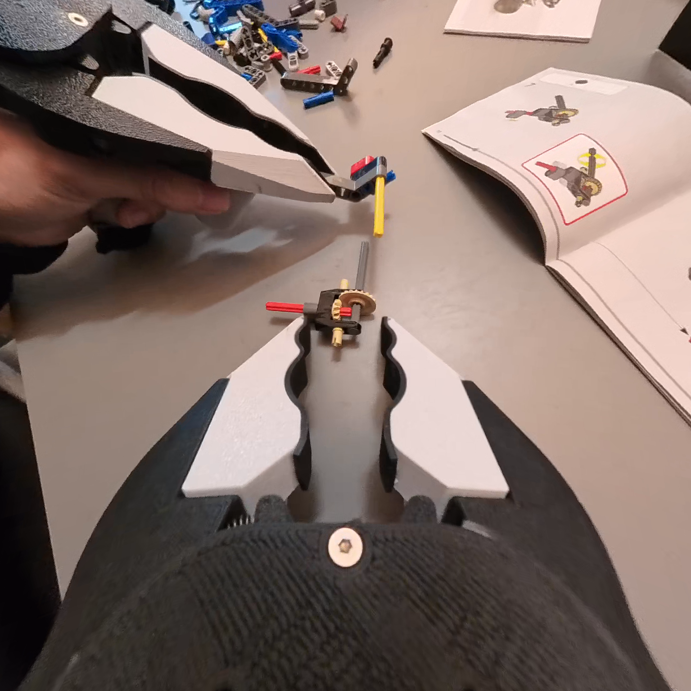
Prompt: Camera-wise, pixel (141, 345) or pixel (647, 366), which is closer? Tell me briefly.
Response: Looks like pixel (647, 366).

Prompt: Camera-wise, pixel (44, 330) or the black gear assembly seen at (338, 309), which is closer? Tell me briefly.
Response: Looks like the black gear assembly seen at (338, 309).

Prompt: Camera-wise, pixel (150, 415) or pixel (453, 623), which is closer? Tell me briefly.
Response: Looks like pixel (453, 623).

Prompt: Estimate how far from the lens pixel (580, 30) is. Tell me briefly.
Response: Pixel (580, 30) sits about 21.0cm away.

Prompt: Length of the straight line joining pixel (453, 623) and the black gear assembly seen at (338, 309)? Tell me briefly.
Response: 12.3cm or so.

